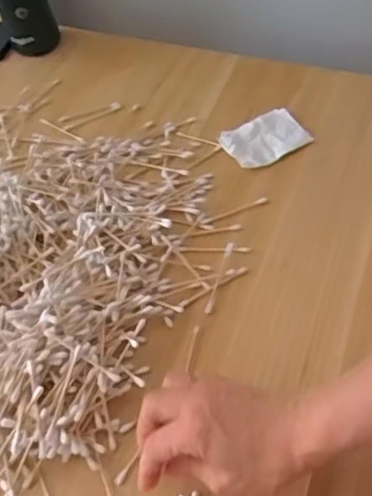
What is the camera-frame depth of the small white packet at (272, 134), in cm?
64.3
